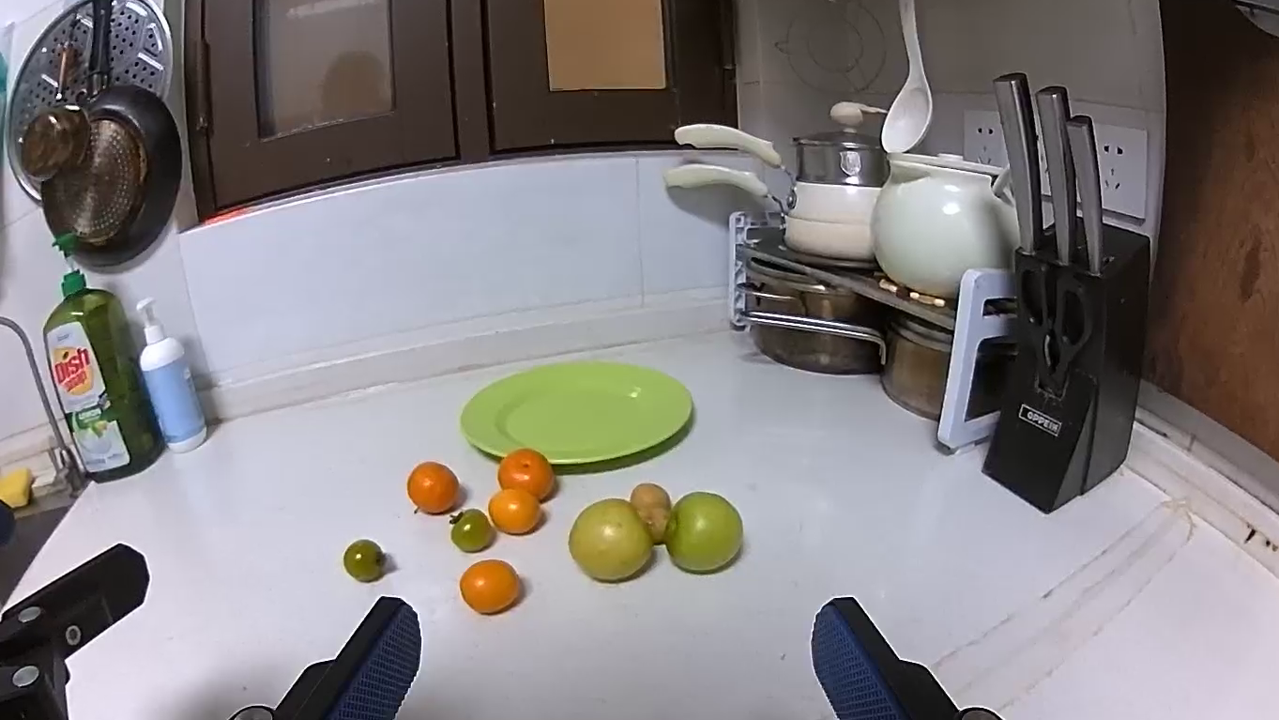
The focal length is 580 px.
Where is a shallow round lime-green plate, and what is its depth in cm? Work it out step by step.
Pixel: (569, 410)
Endpoints: (460, 421), (692, 405)
Span in the image = sqrt((692 - 460)**2 + (421 - 405)**2) = 233 px
True span ~ 21.9 cm
Distance from the camera = focal length * true span / span in the image = 580 * 21.9 / 233 = 54.5 cm
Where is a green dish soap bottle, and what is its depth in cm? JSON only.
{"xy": [120, 436], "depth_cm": 47.8}
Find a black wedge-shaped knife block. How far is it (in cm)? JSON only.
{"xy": [1074, 385], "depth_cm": 33.5}
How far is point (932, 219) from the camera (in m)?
0.418
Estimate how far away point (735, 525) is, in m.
0.342
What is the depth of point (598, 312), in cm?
73.3
